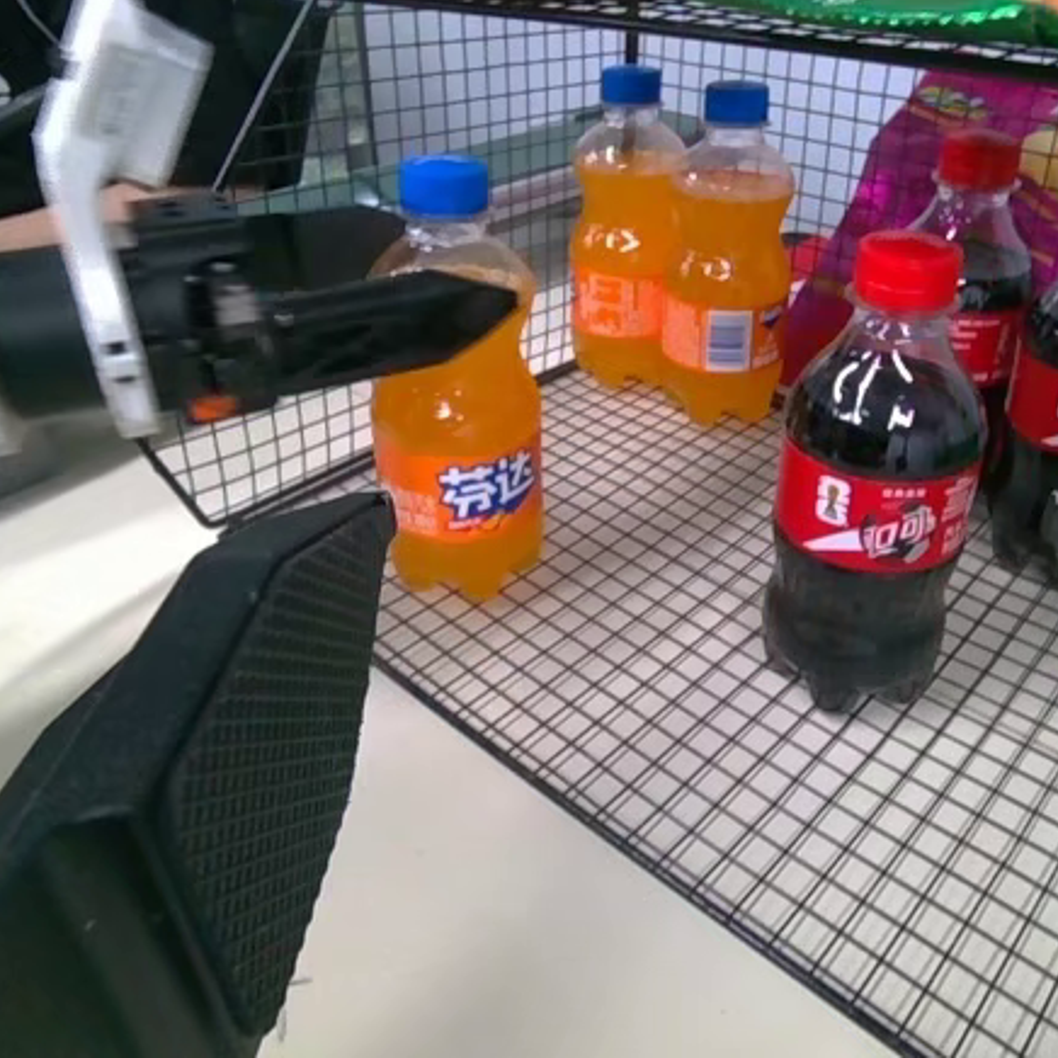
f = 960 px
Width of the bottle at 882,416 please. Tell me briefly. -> About 5.7 cm, judging by the image.
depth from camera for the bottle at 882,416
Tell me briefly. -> Approximately 27.4 cm.
